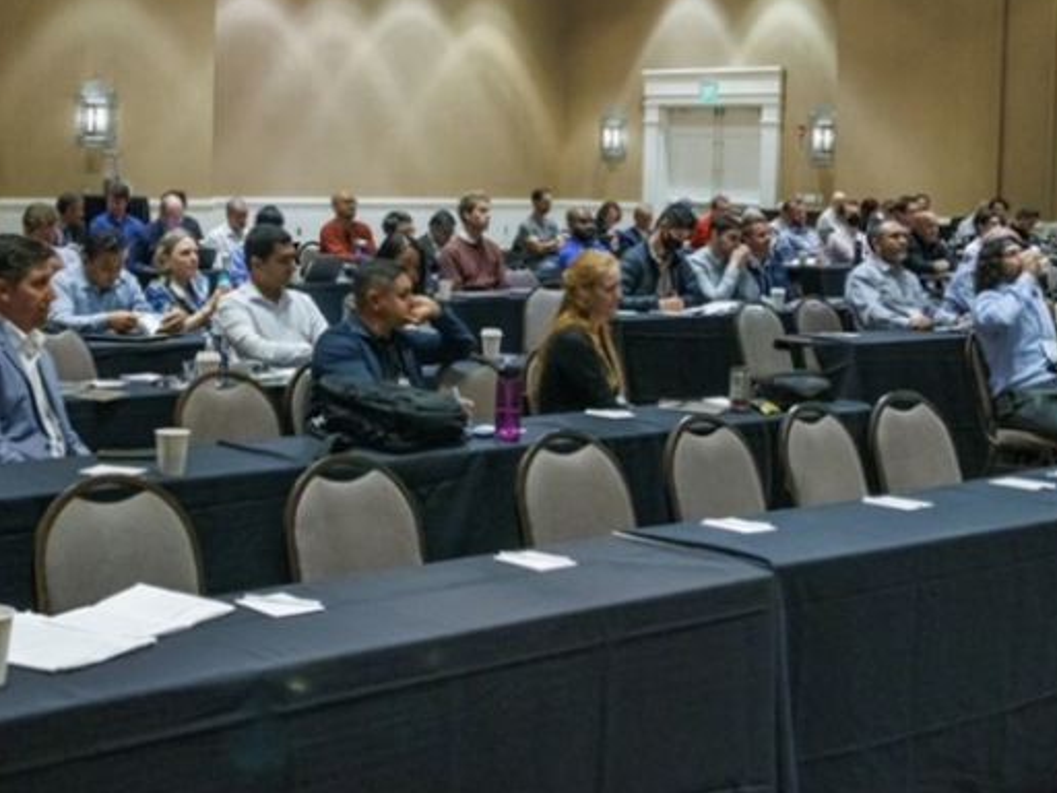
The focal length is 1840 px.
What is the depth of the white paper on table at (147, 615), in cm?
340.8
